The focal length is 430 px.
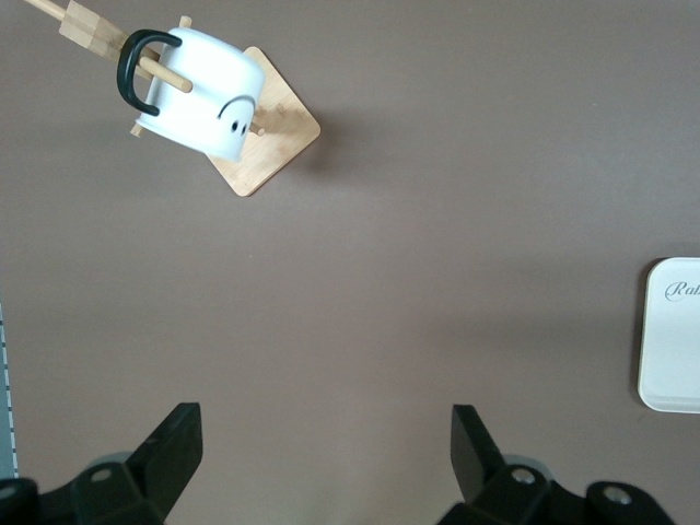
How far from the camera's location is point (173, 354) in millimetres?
693

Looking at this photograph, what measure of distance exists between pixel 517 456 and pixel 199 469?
0.519 metres

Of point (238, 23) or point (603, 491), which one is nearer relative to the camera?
point (603, 491)

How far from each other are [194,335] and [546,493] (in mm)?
661

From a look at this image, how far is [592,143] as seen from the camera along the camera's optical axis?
0.576 metres

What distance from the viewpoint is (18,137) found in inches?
26.81

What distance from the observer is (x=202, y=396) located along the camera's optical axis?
69.5 cm

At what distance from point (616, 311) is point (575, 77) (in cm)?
33.0

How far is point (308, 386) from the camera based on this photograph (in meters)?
0.670

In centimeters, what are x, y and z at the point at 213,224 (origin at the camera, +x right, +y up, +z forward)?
(-21.7, 6.6, 65.8)

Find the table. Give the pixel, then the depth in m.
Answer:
(324,447), 0.680 m

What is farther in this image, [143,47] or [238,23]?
[238,23]

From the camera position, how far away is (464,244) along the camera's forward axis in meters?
0.614

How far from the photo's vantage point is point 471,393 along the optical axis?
63.9 cm

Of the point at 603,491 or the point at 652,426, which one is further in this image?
the point at 652,426

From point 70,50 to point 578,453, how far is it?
990mm

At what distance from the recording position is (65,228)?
690 mm

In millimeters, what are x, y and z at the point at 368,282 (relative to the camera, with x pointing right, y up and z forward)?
(22, -24, 638)
